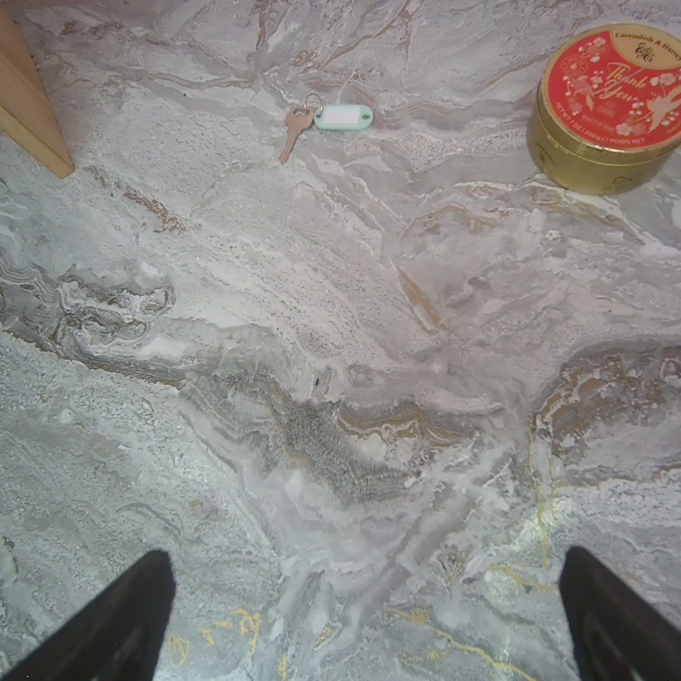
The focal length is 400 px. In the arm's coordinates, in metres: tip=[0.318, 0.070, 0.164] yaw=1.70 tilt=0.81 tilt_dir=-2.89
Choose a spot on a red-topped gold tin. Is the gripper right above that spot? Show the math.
Red-topped gold tin: at (620, 103)
Where the gripper would land: (391, 523)
Gap right in the picture ≈ 0.153 m
Gap up in the picture ≈ 0.233 m
Picture right, in the arm's axes = (cos(yaw), sin(yaw)) = (cos(1.70), sin(1.70)) = (-0.129, 0.992)
Picture up, in the arm's axes = (-sin(yaw), cos(yaw)) = (-0.992, -0.129)
Move = gap right · picture right + gap up · picture up = 0.153 · (-0.129, 0.992) + 0.233 · (-0.992, -0.129) = (-0.251, 0.122) m
Goal = tip + move = (0.318, 0.070) + (-0.251, 0.122) = (0.067, 0.192) m
Distance to move = √((-0.251)² + 0.122²) = 0.279 m
Lined up (within 0.02 m)? 0.279 ≥ 0.02, so no
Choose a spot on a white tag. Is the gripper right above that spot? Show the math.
White tag: at (331, 119)
Where the gripper would land: (391, 523)
Gap right in the picture ≈ -0.040 m
Gap up in the picture ≈ 0.285 m
Picture right, in the arm's axes = (cos(yaw), sin(yaw)) = (cos(1.70), sin(1.70)) = (-0.129, 0.992)
Picture up, in the arm's axes = (-sin(yaw), cos(yaw)) = (-0.992, -0.129)
Move = gap right · picture right + gap up · picture up = -0.040 · (-0.129, 0.992) + 0.285 · (-0.992, -0.129) = (-0.278, -0.076) m
Goal = tip + move = (0.318, 0.070) + (-0.278, -0.076) = (0.040, -0.006) m
Distance to move = √((-0.278)² + (-0.076)²) = 0.288 m
Lined up (within 0.02 m)? 0.288 ≥ 0.02, so no
